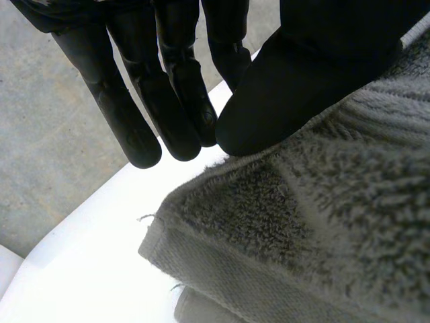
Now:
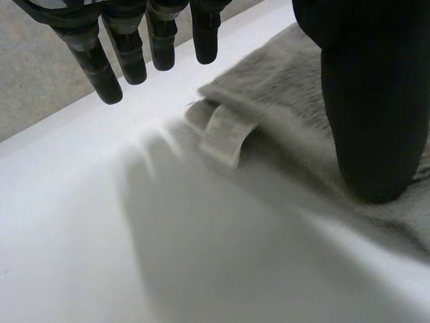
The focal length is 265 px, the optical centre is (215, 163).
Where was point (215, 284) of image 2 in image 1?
out of view
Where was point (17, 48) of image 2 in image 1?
[74, 113]
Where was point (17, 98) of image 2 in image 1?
[80, 164]
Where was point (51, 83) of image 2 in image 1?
[110, 141]
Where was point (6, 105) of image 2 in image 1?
[71, 174]
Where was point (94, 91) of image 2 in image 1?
hidden
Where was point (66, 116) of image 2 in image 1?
[130, 173]
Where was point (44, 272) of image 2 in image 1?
out of view
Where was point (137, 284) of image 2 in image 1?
out of view
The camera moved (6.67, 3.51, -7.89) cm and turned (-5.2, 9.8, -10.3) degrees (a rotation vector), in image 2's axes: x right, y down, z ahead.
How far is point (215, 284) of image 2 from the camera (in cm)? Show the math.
Same point in image 1: out of view, so can't triangulate
Depth by eye ≈ 22.0 cm
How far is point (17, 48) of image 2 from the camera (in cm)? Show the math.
Same point in image 1: (74, 113)
Lens distortion: small
Corrected for the turn = (74, 113) rotated by (5.2, -9.8, 10.3) degrees = (20, 48)
Shift in x = 20 - 17 = 3 px, too small to triangulate
Depth by eye ≈ 46.3 cm
